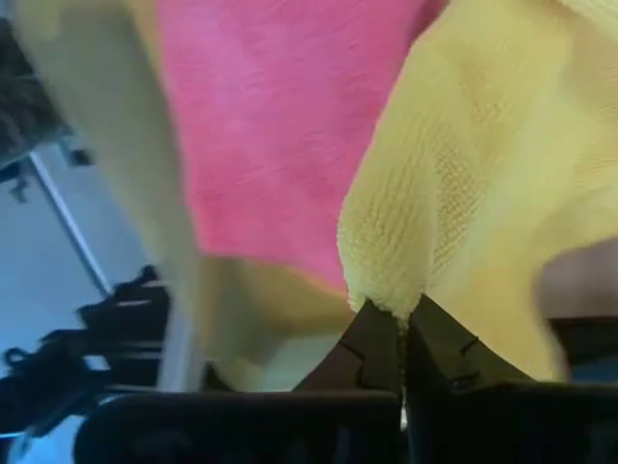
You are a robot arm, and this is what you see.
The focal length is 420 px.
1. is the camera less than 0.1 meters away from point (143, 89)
no
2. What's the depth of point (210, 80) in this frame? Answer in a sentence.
The distance from the camera to point (210, 80) comes out to 0.22 meters.
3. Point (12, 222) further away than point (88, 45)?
yes
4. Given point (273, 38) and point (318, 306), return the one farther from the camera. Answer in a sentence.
Given point (273, 38) and point (318, 306), the farther one from the lens is point (318, 306).
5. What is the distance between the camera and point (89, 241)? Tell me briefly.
Point (89, 241) is at a depth of 1.71 meters.
